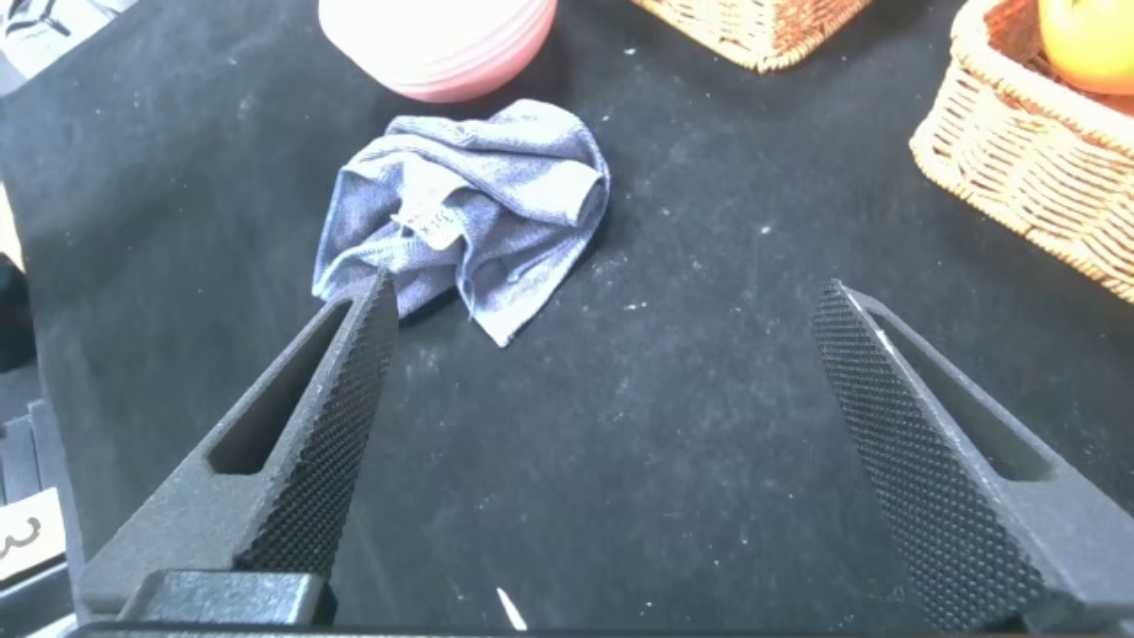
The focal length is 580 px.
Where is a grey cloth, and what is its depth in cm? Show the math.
Pixel: (459, 211)
Edges: (338, 176), (588, 241)
Size in pixels = sqrt((588 - 338)^2 + (241 - 176)^2) = 258 px
True size ≈ 13.5 cm
Depth = focal length * true size / size in pixels = 580 * 13.5 / 258 = 30.3 cm
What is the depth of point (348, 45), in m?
0.32
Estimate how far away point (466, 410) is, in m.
0.29
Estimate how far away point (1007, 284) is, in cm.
24.3
